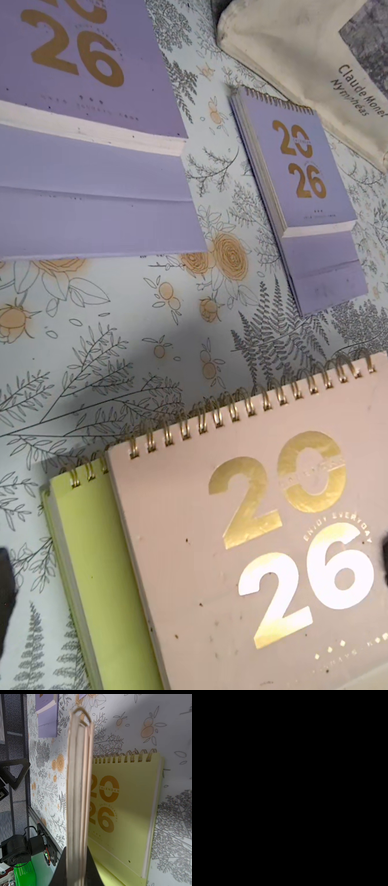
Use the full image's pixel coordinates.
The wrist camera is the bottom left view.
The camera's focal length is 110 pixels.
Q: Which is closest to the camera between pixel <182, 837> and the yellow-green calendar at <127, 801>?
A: Pixel <182, 837>.
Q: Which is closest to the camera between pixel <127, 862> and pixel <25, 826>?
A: Pixel <127, 862>.
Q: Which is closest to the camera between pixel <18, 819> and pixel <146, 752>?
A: Pixel <146, 752>.
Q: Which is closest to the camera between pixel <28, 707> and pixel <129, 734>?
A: Pixel <129, 734>.
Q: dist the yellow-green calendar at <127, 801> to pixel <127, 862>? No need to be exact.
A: 3 inches.
